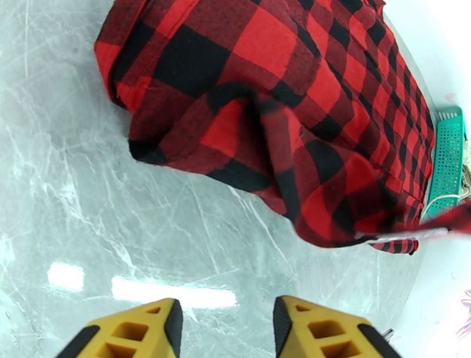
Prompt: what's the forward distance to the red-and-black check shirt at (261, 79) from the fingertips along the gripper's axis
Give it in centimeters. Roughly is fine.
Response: 11 centimeters.

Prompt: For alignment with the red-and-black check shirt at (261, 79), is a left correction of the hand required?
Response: No.

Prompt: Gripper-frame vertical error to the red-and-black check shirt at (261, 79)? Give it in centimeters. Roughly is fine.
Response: Up by 8 centimeters.

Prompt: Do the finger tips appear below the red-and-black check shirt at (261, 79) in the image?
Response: Yes.

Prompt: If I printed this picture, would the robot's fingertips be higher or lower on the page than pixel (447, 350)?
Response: Higher.

